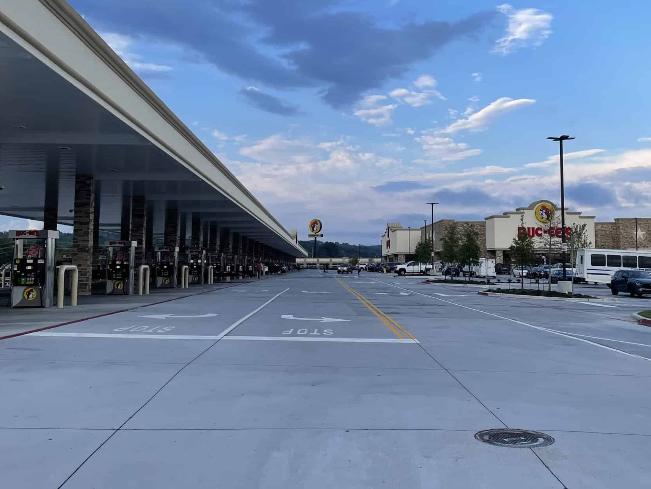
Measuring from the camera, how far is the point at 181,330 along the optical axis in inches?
651

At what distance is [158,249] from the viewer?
47.9 m

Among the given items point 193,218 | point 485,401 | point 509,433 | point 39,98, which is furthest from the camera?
point 193,218

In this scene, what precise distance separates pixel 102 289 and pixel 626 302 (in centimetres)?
3054

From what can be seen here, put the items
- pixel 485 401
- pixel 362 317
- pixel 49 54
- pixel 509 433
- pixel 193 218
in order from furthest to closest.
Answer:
pixel 193 218 > pixel 362 317 > pixel 49 54 > pixel 485 401 > pixel 509 433

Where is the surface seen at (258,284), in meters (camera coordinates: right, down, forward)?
(-5.39, 3.22, 56.95)

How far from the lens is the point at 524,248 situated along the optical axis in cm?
4576

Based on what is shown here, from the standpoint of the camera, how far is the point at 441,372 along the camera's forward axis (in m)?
11.0

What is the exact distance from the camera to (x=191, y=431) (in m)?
7.08

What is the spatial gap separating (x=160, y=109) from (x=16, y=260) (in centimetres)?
706

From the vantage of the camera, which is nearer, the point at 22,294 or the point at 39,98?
the point at 39,98

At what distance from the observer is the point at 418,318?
71.7 ft

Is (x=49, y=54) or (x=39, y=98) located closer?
(x=49, y=54)

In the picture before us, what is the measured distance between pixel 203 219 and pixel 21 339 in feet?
171

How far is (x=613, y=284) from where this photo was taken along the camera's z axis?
4450 centimetres

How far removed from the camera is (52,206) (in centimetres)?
4830

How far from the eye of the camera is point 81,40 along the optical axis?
17.0m

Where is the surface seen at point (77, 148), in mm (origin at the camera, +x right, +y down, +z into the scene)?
(-9304, -3624, 26410)

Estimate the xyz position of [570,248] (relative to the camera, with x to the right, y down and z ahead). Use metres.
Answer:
(16.65, 0.26, 46.00)

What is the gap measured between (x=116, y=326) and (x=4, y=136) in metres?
10.6

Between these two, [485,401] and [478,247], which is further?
[478,247]

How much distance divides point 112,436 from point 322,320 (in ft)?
44.6

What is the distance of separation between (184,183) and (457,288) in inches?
951
